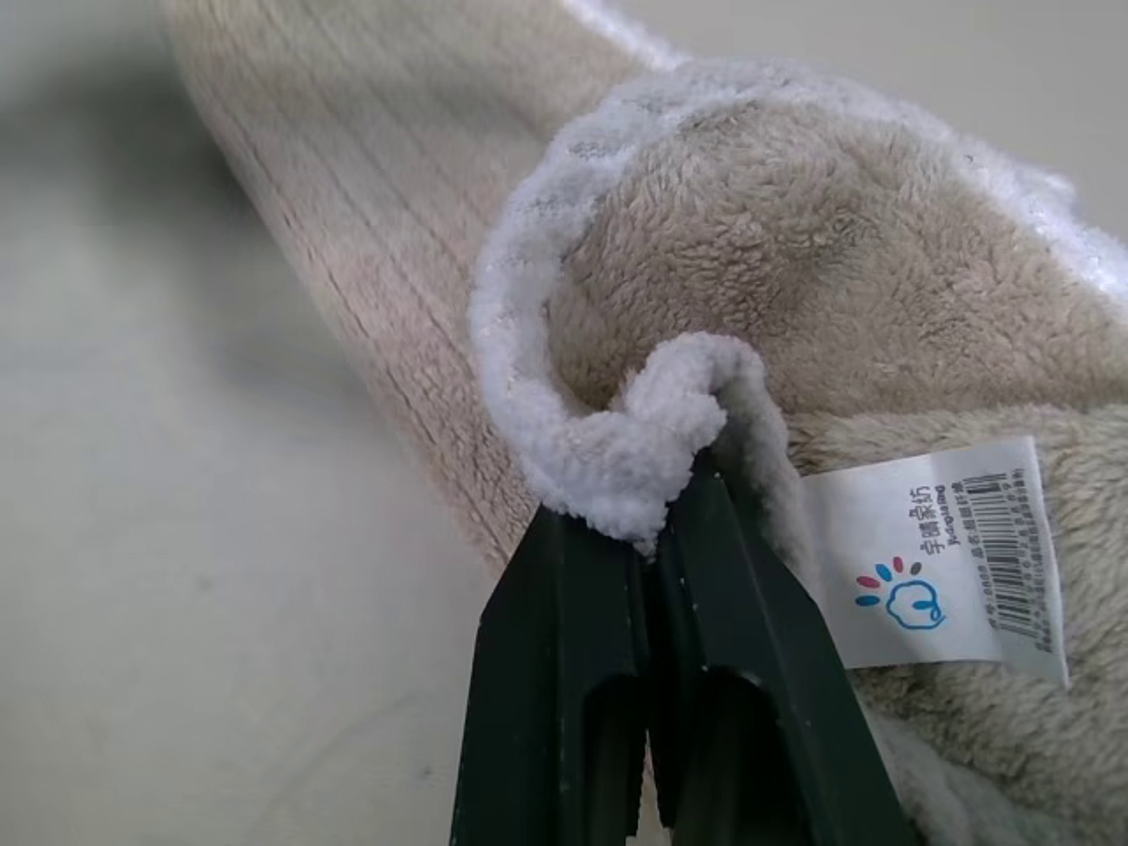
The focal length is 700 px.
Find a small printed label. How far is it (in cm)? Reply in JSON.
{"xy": [936, 564], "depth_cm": 8.7}
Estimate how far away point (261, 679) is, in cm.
12.5
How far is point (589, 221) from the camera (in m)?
0.09
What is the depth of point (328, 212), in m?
0.14
